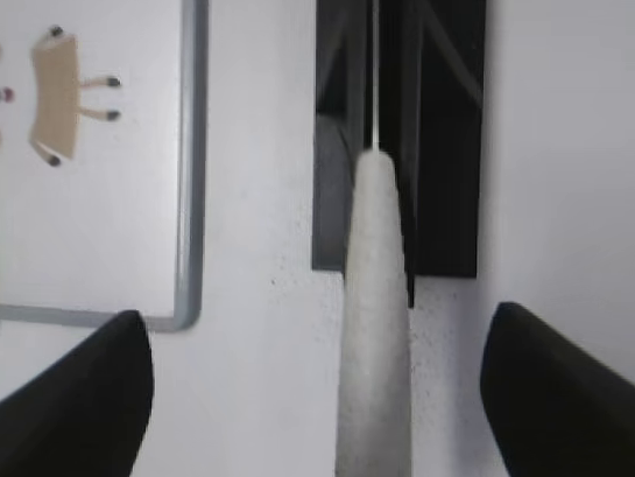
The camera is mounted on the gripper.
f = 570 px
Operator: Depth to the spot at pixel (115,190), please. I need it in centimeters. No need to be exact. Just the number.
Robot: 29
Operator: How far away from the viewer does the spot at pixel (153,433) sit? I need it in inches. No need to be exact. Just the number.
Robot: 12
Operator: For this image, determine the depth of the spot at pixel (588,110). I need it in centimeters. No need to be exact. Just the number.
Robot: 26
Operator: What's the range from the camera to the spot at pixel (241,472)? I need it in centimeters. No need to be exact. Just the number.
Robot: 29
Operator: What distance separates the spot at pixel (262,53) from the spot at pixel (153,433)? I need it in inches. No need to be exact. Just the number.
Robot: 8
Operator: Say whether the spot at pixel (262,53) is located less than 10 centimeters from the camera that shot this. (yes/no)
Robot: No.
